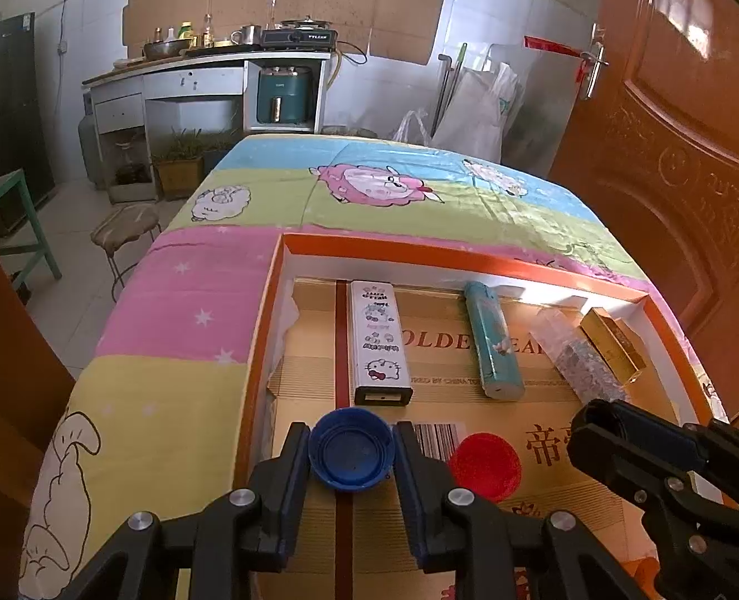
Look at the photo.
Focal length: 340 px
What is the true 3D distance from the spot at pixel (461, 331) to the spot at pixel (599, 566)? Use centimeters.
My estimate is 15.7 cm.
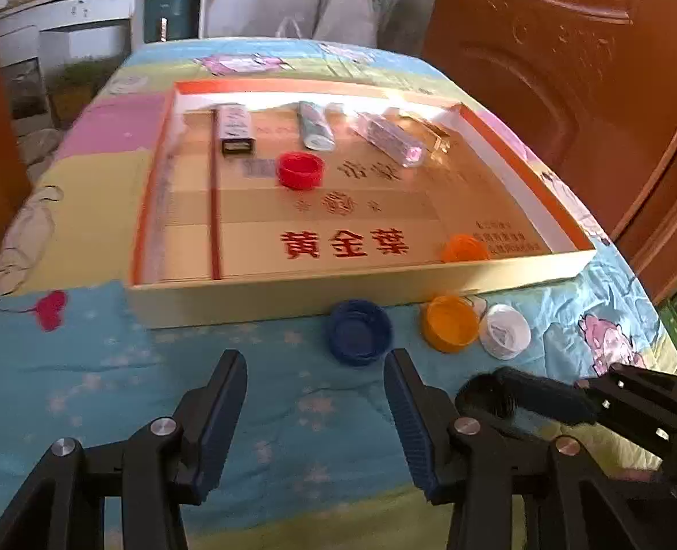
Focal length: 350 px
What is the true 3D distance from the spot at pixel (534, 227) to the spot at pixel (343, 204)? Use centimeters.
My estimate is 17.3 cm.
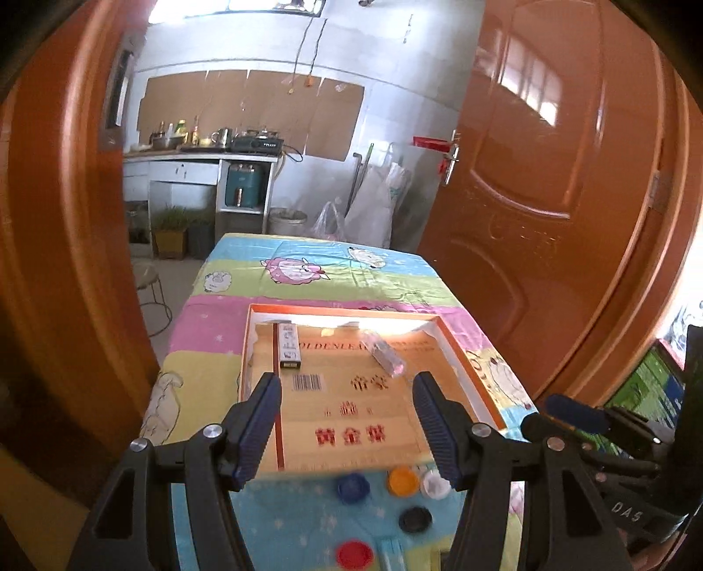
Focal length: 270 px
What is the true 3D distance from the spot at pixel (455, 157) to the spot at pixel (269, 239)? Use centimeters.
My estimate is 82.2 cm.
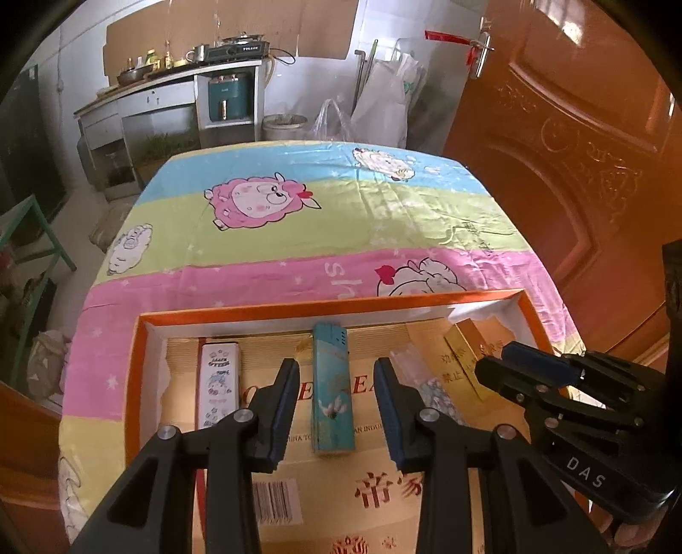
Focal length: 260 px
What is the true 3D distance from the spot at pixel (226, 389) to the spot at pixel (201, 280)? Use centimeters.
My estimate is 10.1 cm.
